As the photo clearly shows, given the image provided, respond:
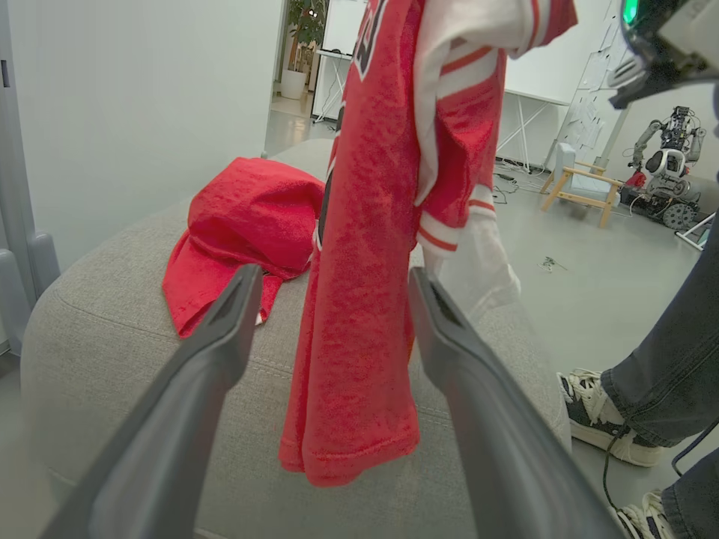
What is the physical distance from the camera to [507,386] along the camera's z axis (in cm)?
7.4

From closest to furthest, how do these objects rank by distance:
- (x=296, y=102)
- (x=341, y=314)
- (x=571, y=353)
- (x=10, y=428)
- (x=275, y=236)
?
1. (x=341, y=314)
2. (x=275, y=236)
3. (x=10, y=428)
4. (x=571, y=353)
5. (x=296, y=102)

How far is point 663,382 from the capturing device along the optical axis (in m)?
0.63

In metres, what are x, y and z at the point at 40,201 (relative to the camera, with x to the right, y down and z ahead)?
(-0.509, -0.108, 0.522)

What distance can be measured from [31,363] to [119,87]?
534 millimetres

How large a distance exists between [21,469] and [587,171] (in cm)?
301.1

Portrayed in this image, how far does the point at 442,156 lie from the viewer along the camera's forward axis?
0.486 feet

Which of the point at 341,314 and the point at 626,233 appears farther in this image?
the point at 626,233

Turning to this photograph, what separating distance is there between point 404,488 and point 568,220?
252.0cm

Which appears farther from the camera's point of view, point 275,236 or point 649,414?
point 649,414

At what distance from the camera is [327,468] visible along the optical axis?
177 mm

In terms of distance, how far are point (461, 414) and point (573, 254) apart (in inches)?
82.57

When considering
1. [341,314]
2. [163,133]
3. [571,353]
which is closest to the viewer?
[341,314]

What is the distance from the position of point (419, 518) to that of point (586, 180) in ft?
8.33

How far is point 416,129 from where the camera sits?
0.14 metres

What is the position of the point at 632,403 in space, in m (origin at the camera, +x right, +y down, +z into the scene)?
(0.484, 0.239, 0.685)

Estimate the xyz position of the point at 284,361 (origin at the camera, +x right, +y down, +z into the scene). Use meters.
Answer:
(-0.063, 0.077, 0.306)

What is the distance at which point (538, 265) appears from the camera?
1.69 meters

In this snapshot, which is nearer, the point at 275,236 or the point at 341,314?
the point at 341,314

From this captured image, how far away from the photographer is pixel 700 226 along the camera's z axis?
2552 millimetres

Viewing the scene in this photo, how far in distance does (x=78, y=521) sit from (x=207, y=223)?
0.31 m

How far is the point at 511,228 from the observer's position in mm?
2030

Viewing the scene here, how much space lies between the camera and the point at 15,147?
1.502 ft
